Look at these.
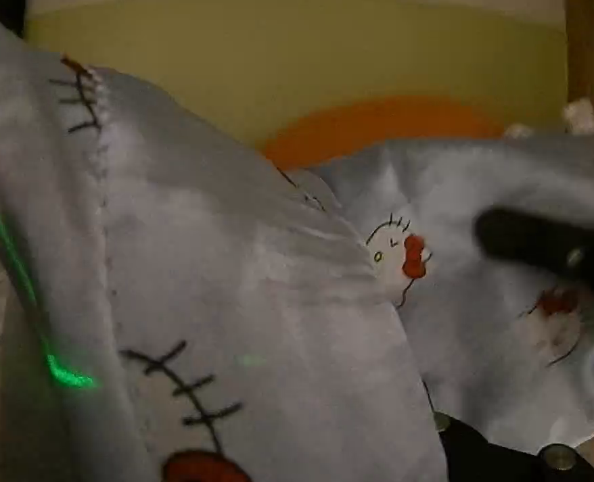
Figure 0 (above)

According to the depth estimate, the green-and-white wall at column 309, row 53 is 31 inches from the camera.
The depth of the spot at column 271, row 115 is 32 inches.
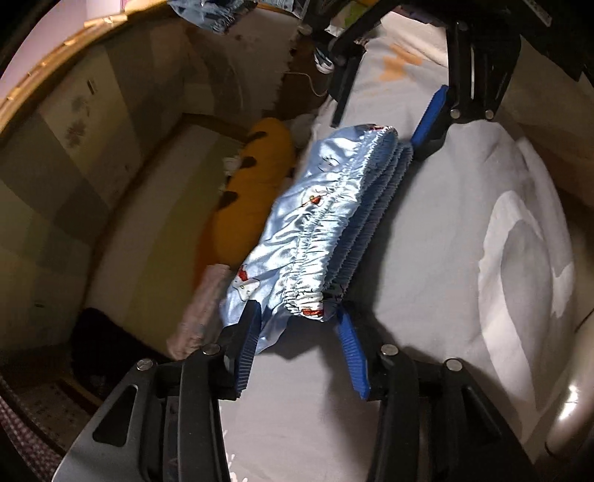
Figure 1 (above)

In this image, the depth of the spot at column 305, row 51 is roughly 29 inches.
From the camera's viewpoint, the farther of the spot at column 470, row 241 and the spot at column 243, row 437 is the spot at column 243, row 437.
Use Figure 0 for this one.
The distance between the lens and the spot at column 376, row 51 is 33 inches.
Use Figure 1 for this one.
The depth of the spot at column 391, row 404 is 2 inches.
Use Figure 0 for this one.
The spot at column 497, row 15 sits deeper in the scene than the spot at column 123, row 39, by 9 inches.
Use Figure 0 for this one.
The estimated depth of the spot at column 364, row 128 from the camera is 30 inches.
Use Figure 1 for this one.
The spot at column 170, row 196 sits 49 inches from the camera.
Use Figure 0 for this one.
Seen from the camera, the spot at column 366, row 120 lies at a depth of 31 inches.
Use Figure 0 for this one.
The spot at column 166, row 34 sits 27 inches from the camera.
